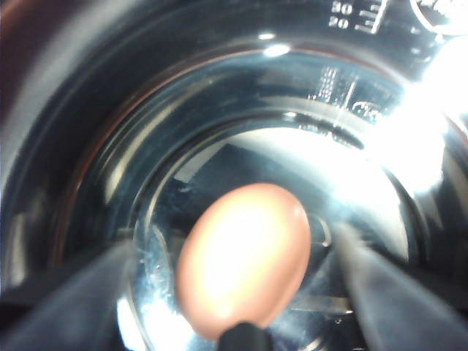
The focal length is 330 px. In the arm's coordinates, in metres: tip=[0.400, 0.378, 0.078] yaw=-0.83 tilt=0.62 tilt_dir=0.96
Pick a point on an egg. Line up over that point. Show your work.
Egg: at (245, 259)
Spot straight below the gripper: (239, 238)
Error right in the image ≈ 0.007 m
Error up in the image ≈ -0.007 m
Image right, in the arm's axes = (cos(yaw), sin(yaw)) = (cos(-0.83), sin(-0.83)) = (0.675, -0.738)
Image up, in the arm's axes = (-sin(yaw), cos(yaw)) = (0.738, 0.675)
Move = error right * image right + error up * image up = 0.007 * (0.675, -0.738) + (-0.007) * (0.738, 0.675) = (0.000, -0.010) m
Goal = tip + move = (0.400, 0.378) + (0.000, -0.010) = (0.400, 0.368) m
Distance to move = sqrt(0.000^2 + (-0.010)^2) = 0.010 m
Already lined up (within 0.02 m)? 0.010 < 0.02, so yes
